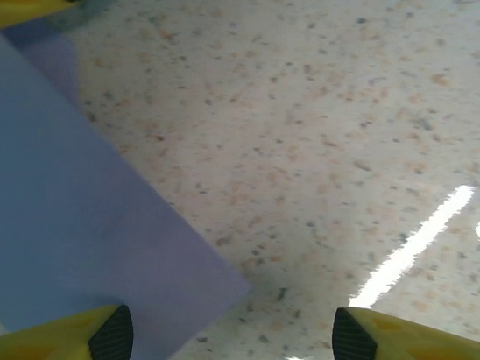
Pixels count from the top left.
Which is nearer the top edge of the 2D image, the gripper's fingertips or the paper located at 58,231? the paper located at 58,231
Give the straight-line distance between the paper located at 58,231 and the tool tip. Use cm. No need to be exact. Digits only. 6
